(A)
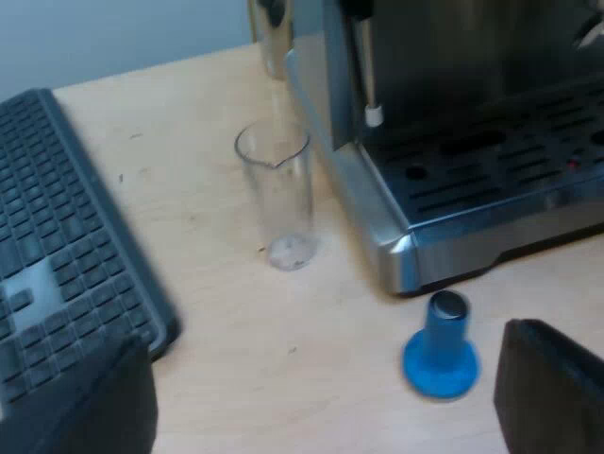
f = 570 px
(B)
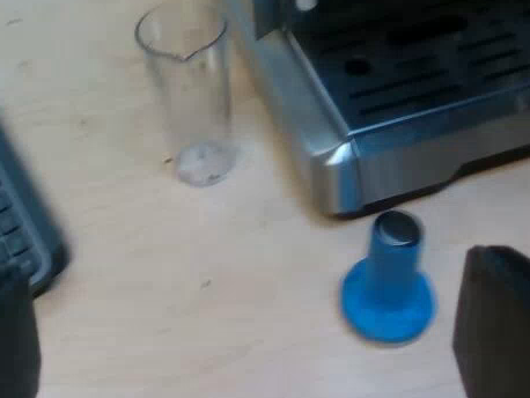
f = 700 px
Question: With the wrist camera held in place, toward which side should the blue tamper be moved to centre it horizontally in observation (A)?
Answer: left

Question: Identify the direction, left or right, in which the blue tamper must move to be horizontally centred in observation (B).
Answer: left

